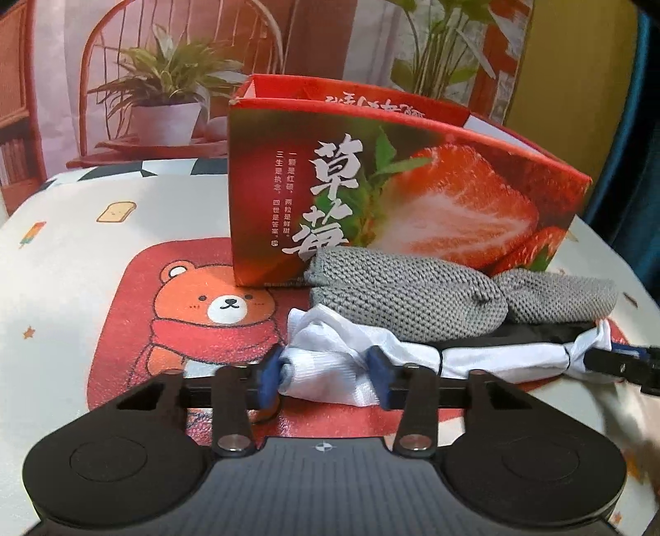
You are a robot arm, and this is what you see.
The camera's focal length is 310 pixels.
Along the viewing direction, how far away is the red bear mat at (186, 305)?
Roughly 7.6 inches.
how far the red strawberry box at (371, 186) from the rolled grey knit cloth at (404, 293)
Close to 2.6 inches.
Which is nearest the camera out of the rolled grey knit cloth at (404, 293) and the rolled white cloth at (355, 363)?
The rolled white cloth is closer.
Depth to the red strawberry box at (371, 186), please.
About 6.9 inches.
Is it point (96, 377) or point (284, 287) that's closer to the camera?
That's point (96, 377).
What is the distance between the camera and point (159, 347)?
It's about 6.5 inches away.
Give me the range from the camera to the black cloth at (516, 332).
That's 7.7 inches.
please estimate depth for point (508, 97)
Around 20.4 inches.
